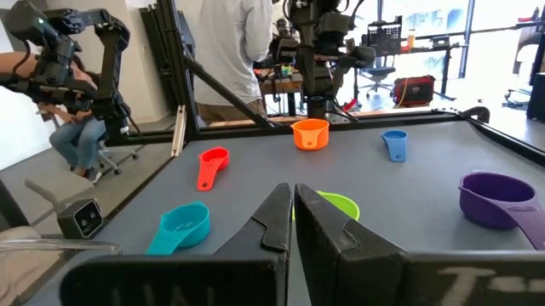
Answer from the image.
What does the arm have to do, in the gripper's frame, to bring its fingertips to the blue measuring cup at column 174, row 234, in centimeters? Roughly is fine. The three-part move needed to put the fingertips on the blue measuring cup at column 174, row 234 is 14cm to the left, 17cm down and 20cm forward.
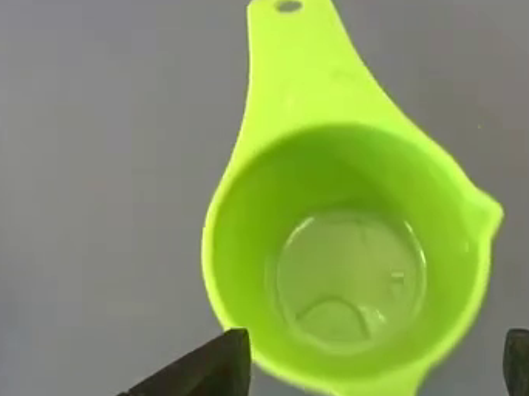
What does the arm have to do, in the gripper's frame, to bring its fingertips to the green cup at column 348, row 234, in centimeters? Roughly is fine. The three-part move needed to put the fingertips on the green cup at column 348, row 234 is 1cm to the left, 0cm up and 8cm forward.
